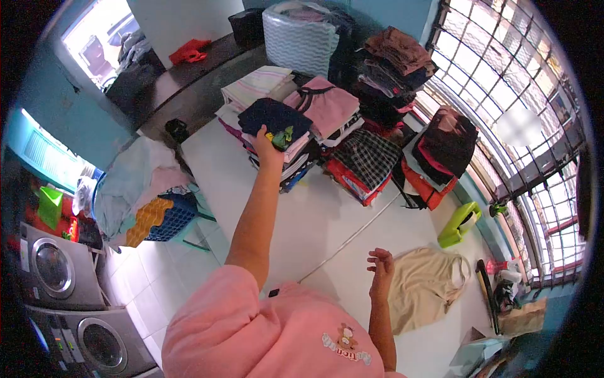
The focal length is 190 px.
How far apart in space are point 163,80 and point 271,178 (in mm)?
819

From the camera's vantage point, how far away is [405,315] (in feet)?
1.548

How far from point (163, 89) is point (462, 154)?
45.96 inches

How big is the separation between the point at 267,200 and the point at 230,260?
0.476 ft

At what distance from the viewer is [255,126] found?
0.469 metres

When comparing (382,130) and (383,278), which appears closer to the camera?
(383,278)

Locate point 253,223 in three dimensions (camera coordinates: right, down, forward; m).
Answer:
(-0.086, 0.065, 0.380)

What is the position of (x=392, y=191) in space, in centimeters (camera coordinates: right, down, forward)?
(34.1, 0.1, 62.3)

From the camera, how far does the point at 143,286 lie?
3.731 feet

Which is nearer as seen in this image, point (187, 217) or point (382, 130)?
point (382, 130)

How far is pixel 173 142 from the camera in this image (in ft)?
2.366

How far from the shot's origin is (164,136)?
68.9cm

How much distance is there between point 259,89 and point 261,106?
0.534 ft

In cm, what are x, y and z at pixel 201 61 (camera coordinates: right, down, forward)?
(-47.6, -64.3, 71.4)

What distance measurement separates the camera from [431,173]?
462 mm

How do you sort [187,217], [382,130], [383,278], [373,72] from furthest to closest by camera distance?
[187,217] > [382,130] > [373,72] > [383,278]

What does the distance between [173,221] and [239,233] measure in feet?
2.056

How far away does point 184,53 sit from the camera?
0.702 meters

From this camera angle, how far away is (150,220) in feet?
1.964

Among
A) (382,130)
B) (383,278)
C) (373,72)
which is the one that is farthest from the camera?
(382,130)

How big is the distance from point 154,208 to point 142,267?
120.8 cm

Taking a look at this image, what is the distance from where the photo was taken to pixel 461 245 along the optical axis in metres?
0.487

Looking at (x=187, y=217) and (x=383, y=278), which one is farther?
(x=187, y=217)
